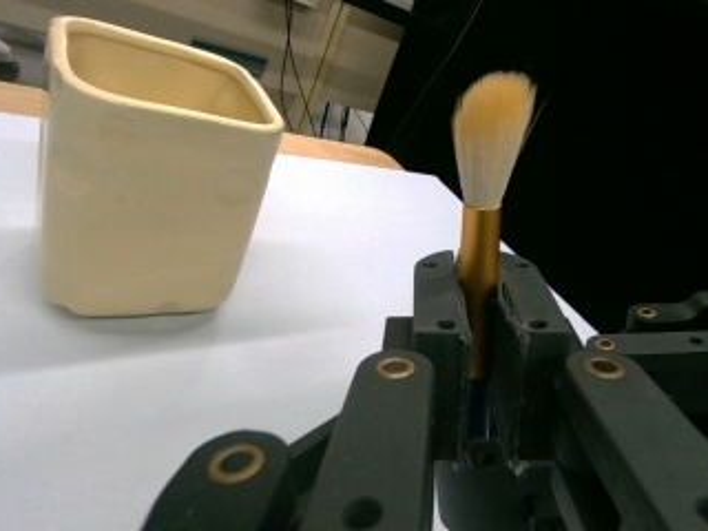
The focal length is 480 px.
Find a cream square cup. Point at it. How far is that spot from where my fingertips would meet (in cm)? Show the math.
Where the fingertips would meet: pixel (463, 297), depth ≈ 11.4 cm
Cream square cup: pixel (162, 125), depth ≈ 17.2 cm
Ahead = object depth - fingertip depth = 17.2 - 11.4 = 5.8 cm
Right of the fingertips ≈ -10.3 cm
Down from the fingertips ≈ -5.8 cm
Total distance = √(ahead² + right² + down²) = √(5.8² + (-10.3)² + (-5.8)²) = 13.2 cm
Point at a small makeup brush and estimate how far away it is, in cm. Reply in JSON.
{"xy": [492, 116], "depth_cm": 8.8}
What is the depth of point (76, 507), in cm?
15.8
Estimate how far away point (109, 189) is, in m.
0.18
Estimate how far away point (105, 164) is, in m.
0.17
